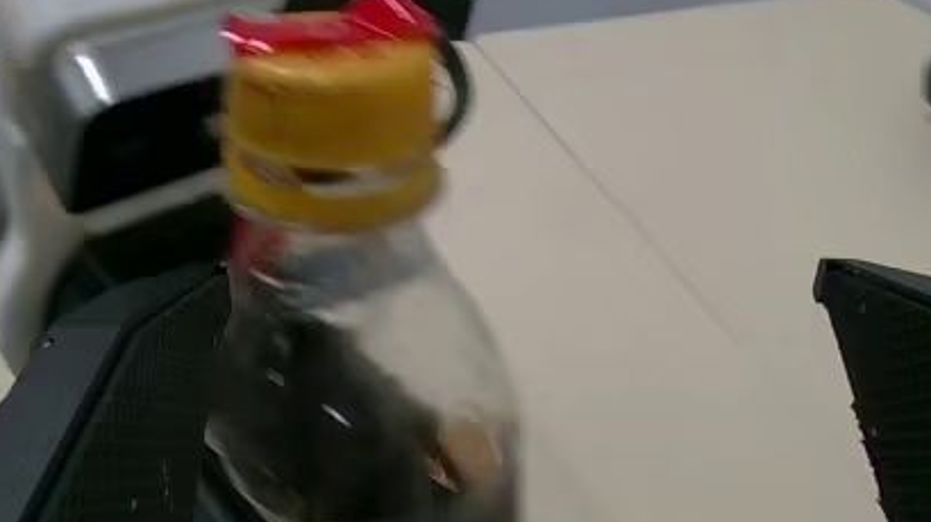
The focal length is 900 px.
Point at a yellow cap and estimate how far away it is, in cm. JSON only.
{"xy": [328, 125], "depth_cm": 10.4}
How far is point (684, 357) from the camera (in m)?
0.394
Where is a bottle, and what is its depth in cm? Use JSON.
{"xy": [339, 194], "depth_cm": 10.9}
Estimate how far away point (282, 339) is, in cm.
12.4
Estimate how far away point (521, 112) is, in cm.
59.5
